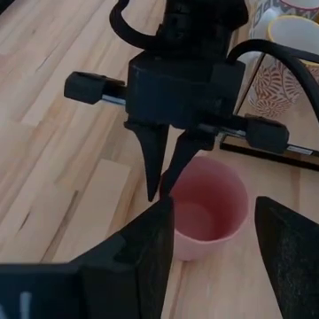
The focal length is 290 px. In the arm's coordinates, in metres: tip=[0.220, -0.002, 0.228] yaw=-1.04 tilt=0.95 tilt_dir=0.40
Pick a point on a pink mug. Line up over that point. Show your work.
Pink mug: at (205, 208)
Going straight down, the gripper lands at: (163, 301)
Error right in the picture ≈ 0.039 m
Error up in the picture ≈ 0.096 m
Picture right, in the arm's axes = (cos(yaw), sin(yaw)) = (cos(-1.04), sin(-1.04)) = (0.506, -0.862)
Picture up, in the arm's axes = (-sin(yaw), cos(yaw)) = (0.862, 0.506)
Move = error right × picture right + error up × picture up = 0.039 × (0.506, -0.862) + 0.096 × (0.862, 0.506) = (0.102, 0.015) m
Goal = tip + move = (0.220, -0.002) + (0.102, 0.015) = (0.322, 0.013) m
Distance to move = √(0.102² + 0.015²) = 0.103 m
Lined up before the move (within 0.02 m)? 0.103 ≥ 0.02, so no
